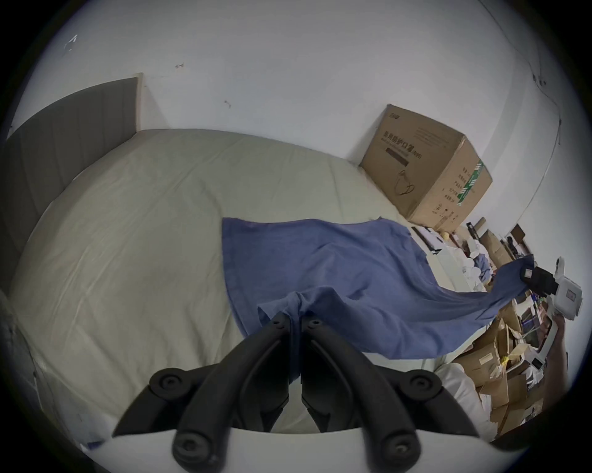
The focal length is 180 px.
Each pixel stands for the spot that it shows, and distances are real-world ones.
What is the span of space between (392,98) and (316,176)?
833mm

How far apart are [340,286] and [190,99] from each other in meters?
1.144

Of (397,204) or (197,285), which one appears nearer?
(197,285)

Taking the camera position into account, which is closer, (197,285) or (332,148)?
(197,285)

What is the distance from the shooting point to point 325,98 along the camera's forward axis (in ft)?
2.569

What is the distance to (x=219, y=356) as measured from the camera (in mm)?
190

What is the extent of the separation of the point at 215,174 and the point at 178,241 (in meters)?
0.283

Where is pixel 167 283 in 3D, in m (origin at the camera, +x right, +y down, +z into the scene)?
(-0.212, 0.076, 0.231)

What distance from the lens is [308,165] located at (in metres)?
0.751

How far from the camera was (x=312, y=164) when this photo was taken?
787 millimetres

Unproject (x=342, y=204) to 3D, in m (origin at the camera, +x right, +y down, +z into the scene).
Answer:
(0.160, -0.115, 0.587)

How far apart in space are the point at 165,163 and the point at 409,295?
0.831 m

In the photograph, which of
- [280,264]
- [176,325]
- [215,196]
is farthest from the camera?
[215,196]

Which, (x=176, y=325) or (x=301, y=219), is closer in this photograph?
(x=176, y=325)

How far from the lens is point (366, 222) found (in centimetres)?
52.1

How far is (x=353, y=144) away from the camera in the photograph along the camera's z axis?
1015 millimetres

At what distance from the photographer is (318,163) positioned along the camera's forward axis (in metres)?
0.826

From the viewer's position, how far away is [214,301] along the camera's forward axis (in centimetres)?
24.3

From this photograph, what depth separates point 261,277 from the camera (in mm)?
294

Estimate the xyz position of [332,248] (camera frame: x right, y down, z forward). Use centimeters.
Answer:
(8.2, 2.5, 39.0)

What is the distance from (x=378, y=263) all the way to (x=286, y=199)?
1.006ft

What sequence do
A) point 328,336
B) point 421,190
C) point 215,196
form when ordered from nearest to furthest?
point 328,336
point 215,196
point 421,190

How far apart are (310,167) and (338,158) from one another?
1.333 feet
